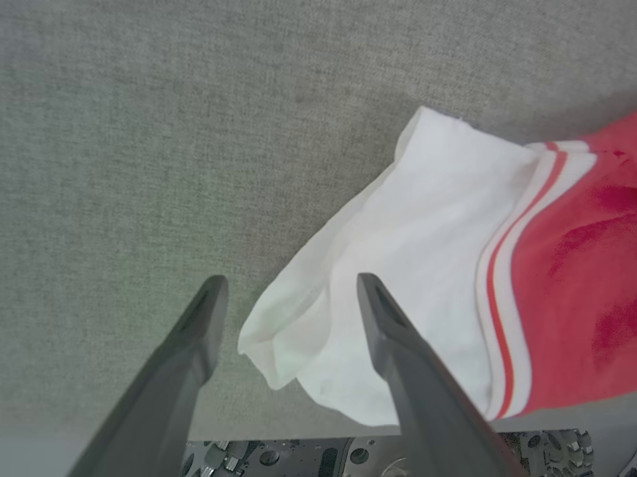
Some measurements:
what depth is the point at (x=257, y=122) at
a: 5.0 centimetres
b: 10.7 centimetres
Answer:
b: 10.7 centimetres
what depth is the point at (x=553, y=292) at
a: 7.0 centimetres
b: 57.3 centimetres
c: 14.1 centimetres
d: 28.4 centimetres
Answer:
c: 14.1 centimetres
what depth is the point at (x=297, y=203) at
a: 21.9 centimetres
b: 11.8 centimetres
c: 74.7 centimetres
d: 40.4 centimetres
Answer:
b: 11.8 centimetres
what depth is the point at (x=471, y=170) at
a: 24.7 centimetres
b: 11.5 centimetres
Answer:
b: 11.5 centimetres
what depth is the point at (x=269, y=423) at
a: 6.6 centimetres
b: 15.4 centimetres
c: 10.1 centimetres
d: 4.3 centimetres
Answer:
b: 15.4 centimetres
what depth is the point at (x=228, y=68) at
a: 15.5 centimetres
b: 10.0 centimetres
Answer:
b: 10.0 centimetres
